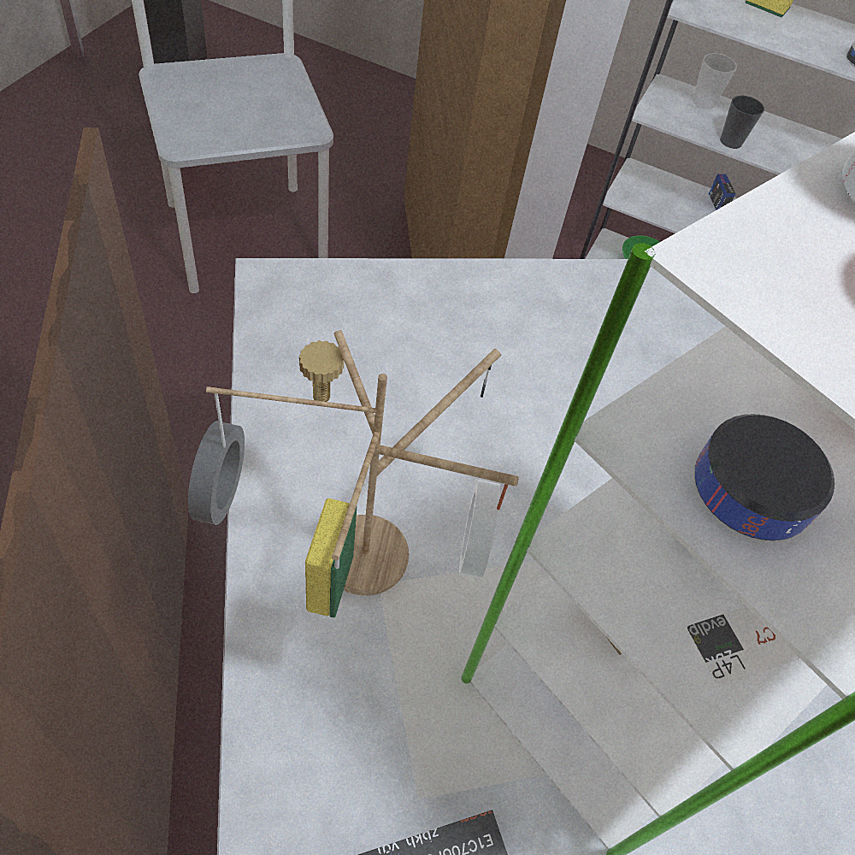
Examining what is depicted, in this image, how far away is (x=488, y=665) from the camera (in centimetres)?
102.2

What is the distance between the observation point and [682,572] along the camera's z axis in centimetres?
73.7

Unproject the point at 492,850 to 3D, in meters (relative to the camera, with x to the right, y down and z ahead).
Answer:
(0.067, 0.440, 0.874)

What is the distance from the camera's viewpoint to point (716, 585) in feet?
2.40

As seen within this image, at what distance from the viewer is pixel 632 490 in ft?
1.89

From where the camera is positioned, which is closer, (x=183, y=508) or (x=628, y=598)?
(x=628, y=598)

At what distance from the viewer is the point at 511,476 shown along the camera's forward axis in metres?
0.81

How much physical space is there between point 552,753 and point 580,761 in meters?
0.03

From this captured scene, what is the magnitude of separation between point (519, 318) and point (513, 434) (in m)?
0.24

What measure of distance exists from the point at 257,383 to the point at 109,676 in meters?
0.46

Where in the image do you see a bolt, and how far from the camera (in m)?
[321,367], 0.888 m

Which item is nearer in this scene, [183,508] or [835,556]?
[835,556]

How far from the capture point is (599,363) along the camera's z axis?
1.740 feet

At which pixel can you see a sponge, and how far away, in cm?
(322, 563), 75.5 cm

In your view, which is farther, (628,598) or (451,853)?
(451,853)

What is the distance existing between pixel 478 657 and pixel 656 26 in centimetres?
236.9

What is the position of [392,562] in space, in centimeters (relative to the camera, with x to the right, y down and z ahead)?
(-4.4, 17.3, 108.0)

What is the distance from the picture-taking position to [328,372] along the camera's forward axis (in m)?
0.89

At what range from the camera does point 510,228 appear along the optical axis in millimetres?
2107
